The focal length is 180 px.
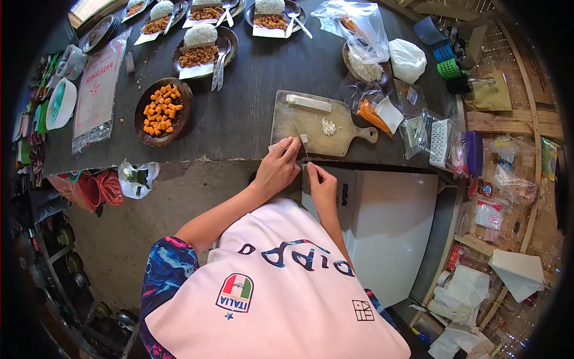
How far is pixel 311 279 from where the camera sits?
0.810ft

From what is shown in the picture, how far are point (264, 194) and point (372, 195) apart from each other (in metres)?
0.439

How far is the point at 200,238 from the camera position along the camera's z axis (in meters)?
0.369

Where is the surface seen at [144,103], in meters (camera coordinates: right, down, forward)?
(-0.400, -0.233, 0.349)

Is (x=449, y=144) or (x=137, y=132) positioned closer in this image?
(x=137, y=132)

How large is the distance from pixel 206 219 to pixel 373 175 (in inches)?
22.75

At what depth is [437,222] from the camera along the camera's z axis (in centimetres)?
78.1

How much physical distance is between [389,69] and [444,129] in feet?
1.036

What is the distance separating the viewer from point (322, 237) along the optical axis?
377mm

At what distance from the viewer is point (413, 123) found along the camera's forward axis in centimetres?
52.9

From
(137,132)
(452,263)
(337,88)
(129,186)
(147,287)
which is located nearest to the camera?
(147,287)

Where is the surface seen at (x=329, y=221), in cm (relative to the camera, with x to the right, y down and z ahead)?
(9.0, 7.6, 40.7)

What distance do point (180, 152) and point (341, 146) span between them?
17.23 inches

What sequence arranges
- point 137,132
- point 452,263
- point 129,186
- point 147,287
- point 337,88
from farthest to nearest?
point 129,186
point 452,263
point 337,88
point 137,132
point 147,287

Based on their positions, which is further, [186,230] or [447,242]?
[447,242]

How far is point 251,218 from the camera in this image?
1.287 feet

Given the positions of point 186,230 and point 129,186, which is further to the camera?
point 129,186

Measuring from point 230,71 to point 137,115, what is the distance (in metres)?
0.296

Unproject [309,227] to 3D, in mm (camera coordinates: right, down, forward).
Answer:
(43, 86, 395)

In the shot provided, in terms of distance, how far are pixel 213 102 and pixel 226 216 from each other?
0.292m

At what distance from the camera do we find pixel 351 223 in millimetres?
714

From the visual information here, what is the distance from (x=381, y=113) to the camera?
0.495 meters

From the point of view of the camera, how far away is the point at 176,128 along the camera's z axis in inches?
15.25
